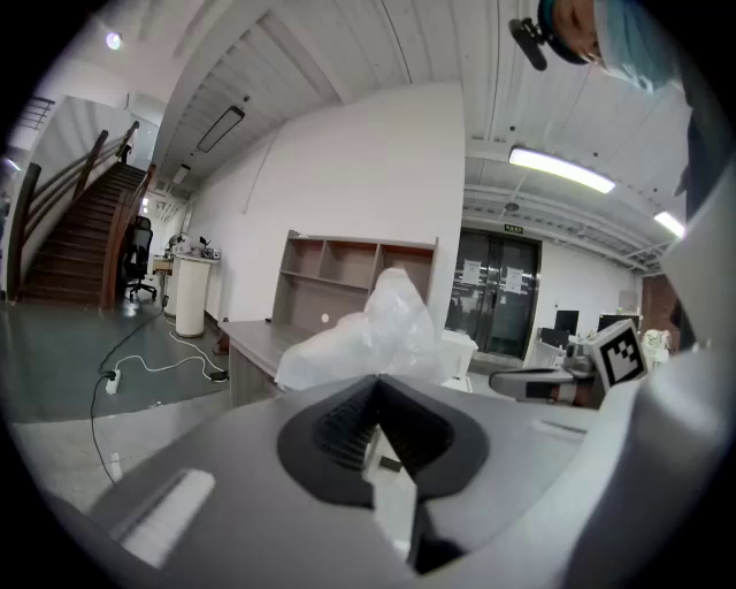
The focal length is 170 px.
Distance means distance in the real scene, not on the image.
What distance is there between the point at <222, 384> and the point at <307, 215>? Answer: 1265 mm
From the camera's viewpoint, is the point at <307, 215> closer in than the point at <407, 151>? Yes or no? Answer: no
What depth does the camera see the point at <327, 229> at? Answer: 1061 mm
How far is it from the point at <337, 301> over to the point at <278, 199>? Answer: 1103 mm
